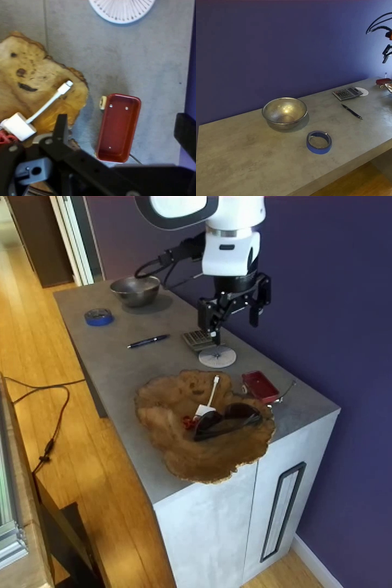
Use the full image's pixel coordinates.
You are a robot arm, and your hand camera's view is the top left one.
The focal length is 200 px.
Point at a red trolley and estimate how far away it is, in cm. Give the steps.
Pixel: (119, 128)
Opposite edges: (101, 125), (134, 131)
Size in the image = √((134 - 101)² + (131 - 125)²) = 34 px
Physical size ≈ 5.6 cm
Distance = focal length × physical size / size in the image = 200 × 5.6 / 34 = 32.9 cm
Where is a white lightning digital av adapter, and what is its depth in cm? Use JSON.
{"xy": [18, 126], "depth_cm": 27.7}
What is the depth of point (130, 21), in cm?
28.5
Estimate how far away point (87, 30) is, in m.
0.28
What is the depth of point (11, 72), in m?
0.25
